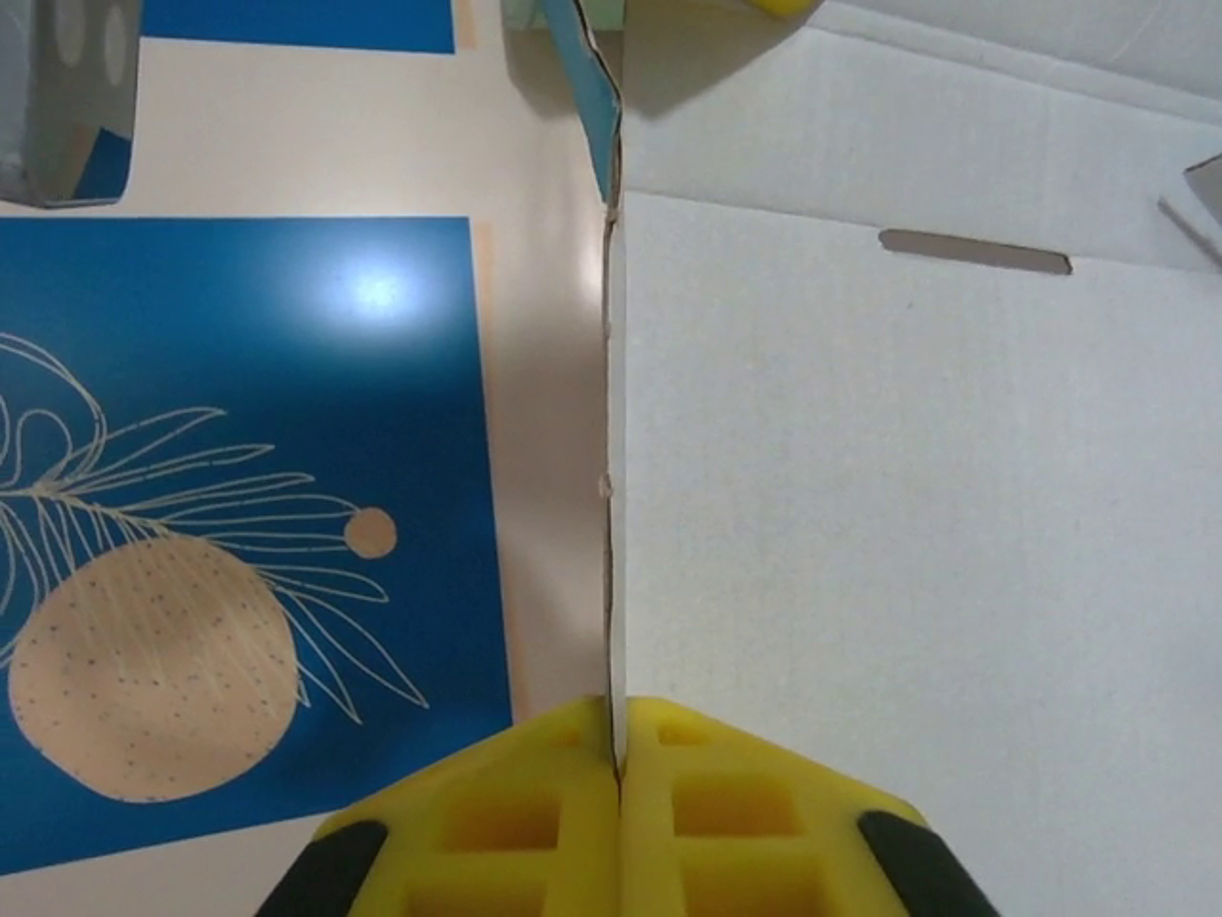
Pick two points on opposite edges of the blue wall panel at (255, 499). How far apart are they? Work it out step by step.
True size ≈ 41.4 cm
Endpoints: (255, 222), (255, 824)
Size in pixels = 824 - 222 = 602 px
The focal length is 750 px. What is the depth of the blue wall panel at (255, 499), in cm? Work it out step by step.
Distance from the camera = focal length * true size / size in pixels = 750 * 41.4 / 602 = 51.6 cm
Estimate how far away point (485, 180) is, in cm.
56.4
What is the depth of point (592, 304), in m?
0.578
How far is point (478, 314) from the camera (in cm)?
55.8
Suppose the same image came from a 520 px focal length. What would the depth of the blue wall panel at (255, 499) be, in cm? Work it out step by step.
Distance from the camera = focal length * true size / size in pixels = 520 * 41.4 / 602 = 35.8 cm
